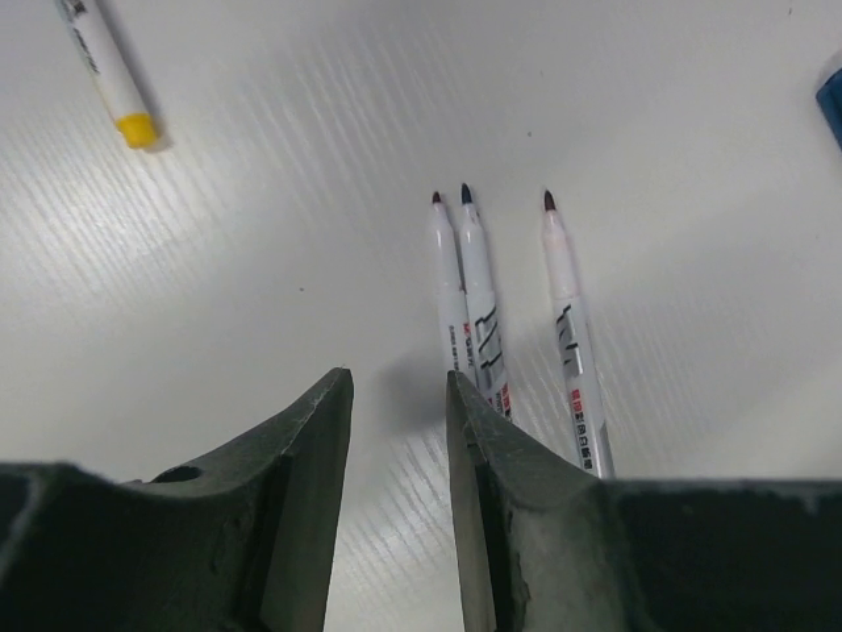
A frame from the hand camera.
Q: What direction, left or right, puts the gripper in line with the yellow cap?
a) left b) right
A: a
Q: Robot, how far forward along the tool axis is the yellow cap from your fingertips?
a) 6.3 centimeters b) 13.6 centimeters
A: a
